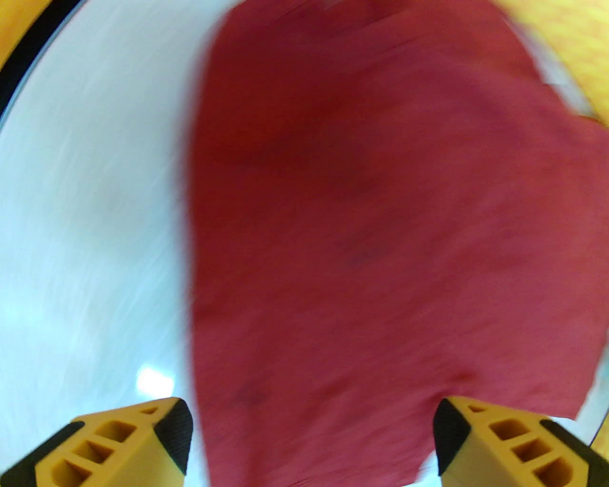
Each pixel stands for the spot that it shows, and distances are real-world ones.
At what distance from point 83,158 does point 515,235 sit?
0.32 m

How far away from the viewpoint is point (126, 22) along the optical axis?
0.446 feet

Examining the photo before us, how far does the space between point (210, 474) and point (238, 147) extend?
0.22 m

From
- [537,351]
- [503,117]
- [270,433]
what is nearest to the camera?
[270,433]

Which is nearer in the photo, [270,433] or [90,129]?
[90,129]

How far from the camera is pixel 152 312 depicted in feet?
0.52

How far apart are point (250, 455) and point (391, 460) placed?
119 mm

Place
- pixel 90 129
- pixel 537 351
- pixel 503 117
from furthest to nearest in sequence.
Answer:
pixel 537 351 > pixel 503 117 > pixel 90 129

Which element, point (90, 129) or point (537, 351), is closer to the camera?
point (90, 129)

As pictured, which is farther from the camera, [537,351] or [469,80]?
[537,351]

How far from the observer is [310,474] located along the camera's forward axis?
19.4cm

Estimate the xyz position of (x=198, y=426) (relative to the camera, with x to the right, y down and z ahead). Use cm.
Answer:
(-6.7, 10.9, 17.1)

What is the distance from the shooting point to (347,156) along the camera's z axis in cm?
18.1

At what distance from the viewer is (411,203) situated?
19.6 cm

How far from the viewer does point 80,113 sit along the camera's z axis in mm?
137

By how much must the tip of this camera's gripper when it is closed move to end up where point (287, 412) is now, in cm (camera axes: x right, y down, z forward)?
(-0.5, 5.6, 9.3)

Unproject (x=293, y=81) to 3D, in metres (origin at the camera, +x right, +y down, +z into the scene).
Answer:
(-0.006, -0.103, 0.170)

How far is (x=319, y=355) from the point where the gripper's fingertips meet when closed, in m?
0.10

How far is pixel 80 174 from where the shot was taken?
142 millimetres

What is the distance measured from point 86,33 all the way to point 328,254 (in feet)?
0.74

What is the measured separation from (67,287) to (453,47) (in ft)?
1.09

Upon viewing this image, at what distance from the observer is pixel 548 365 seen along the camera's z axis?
10.62 inches

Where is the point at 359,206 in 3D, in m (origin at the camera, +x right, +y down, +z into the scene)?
(0.033, -0.028, 0.186)

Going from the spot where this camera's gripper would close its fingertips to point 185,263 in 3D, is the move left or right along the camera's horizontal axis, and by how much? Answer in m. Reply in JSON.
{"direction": "left", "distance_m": 0.059}

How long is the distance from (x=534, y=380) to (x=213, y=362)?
33.7cm

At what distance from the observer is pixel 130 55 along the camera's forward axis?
14.1 cm

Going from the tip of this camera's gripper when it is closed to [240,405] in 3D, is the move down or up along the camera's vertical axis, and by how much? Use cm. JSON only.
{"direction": "down", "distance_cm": 4.8}
